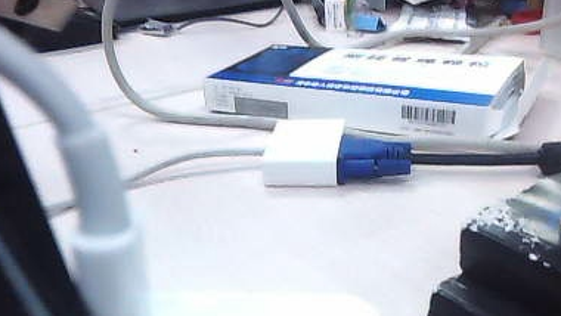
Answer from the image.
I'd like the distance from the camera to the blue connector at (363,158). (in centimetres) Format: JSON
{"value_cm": 34.5}
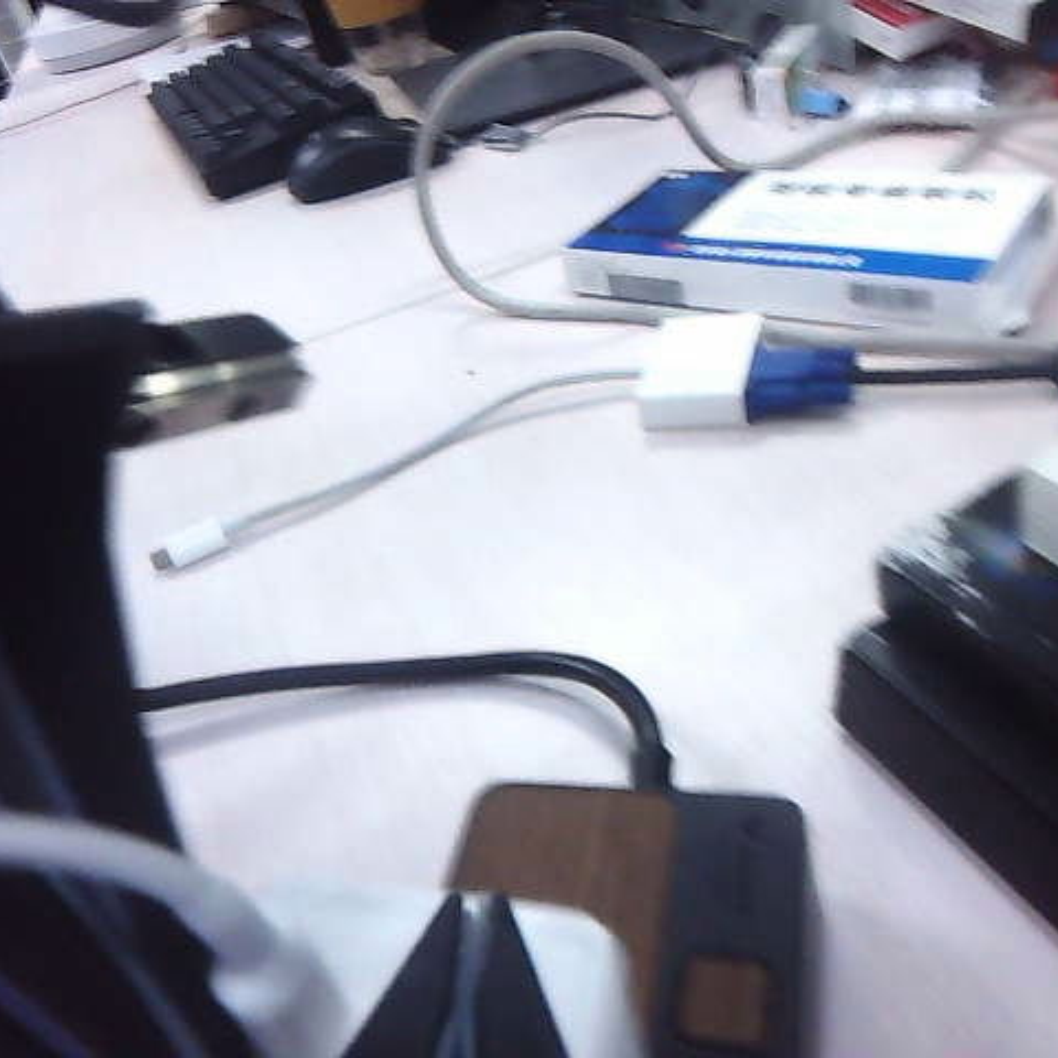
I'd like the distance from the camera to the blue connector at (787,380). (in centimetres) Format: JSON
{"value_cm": 35.5}
